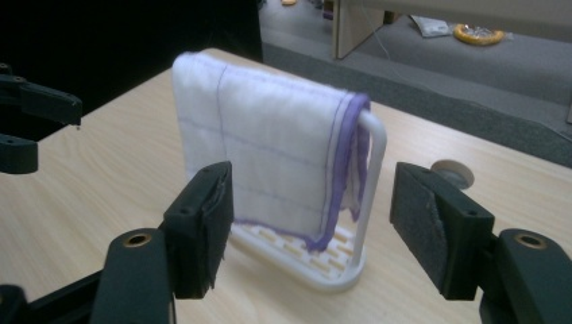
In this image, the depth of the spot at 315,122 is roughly 16.8 centimeters.
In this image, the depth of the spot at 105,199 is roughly 38.1 centimeters.
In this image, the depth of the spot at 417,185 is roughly 8.5 centimeters.
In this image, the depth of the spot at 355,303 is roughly 27.1 centimeters.
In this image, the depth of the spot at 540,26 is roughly 114.3 centimeters.
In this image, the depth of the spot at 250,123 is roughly 18.6 centimeters.
